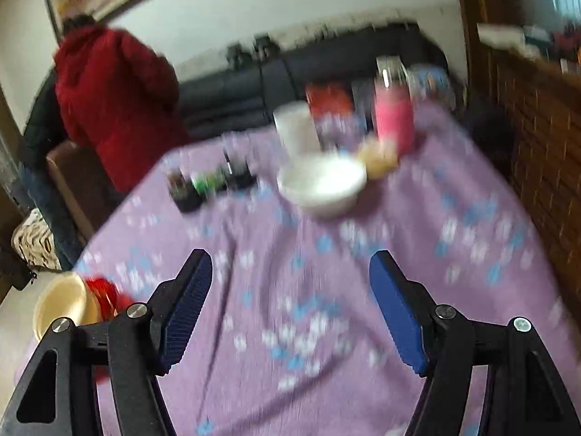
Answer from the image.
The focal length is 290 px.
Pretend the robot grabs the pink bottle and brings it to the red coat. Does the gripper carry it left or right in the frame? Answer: left
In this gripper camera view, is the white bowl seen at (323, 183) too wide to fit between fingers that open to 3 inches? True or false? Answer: true
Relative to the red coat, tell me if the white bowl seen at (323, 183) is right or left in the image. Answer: right
